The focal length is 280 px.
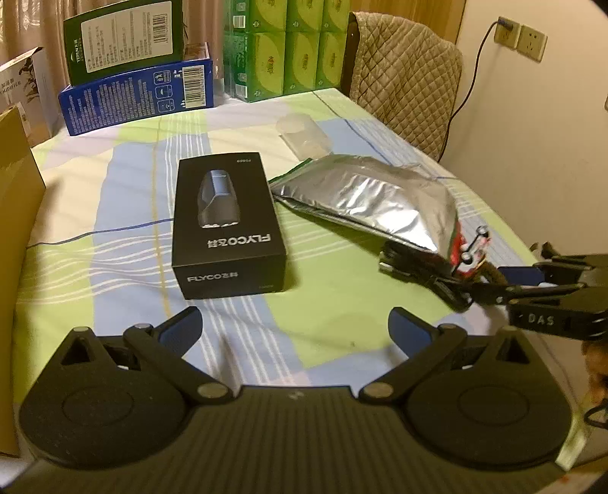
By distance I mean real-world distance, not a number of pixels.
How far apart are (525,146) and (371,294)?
711mm

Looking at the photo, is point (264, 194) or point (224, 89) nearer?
point (264, 194)

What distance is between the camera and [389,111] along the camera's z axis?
689 mm

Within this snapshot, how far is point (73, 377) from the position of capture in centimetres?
5.0

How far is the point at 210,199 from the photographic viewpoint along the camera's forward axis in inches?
8.44

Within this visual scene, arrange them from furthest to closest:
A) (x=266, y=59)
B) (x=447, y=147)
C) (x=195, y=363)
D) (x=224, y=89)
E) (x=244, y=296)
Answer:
(x=447, y=147), (x=224, y=89), (x=266, y=59), (x=244, y=296), (x=195, y=363)

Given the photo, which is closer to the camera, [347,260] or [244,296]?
[244,296]

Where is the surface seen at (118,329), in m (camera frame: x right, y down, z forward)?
(-0.133, 0.067, 0.175)

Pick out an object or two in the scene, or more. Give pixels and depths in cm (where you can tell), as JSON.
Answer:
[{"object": "black FLYCO box", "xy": [228, 228], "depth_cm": 19.7}, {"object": "cardboard box", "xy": [15, 228]}]

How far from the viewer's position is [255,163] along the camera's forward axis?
0.823ft

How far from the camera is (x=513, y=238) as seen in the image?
0.29 metres

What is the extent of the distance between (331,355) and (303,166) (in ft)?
0.70

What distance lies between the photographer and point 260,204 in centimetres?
21.7

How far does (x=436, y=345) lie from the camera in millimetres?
77

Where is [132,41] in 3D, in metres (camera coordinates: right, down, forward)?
(-0.251, -0.306, 0.299)

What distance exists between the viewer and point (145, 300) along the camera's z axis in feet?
0.64

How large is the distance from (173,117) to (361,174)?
337 millimetres

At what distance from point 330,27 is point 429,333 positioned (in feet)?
1.90
